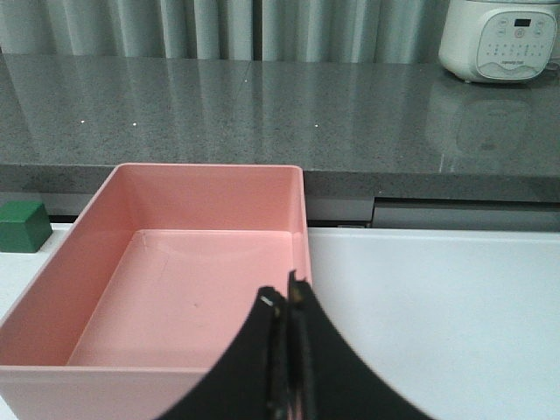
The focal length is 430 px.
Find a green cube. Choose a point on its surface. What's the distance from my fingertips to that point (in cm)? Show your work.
Where the fingertips would meet: pixel (288, 318), depth ≈ 11.7 cm
Green cube: pixel (26, 229), depth ≈ 54.7 cm
Forward = object depth − fingertip depth = 54.7 − 11.7 = 43.0 cm
Right of the fingertips ≈ -31.8 cm
Down from the fingertips ≈ 0.6 cm
Straight-line distance = √(forward² + right² + down²) = √(43.0² + (-31.8)² + 0.6²) = 53.5 cm
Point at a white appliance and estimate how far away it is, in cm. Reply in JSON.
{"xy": [494, 41], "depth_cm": 87.7}
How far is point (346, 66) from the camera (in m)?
1.09
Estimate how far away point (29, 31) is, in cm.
113.5
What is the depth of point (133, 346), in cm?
43.3
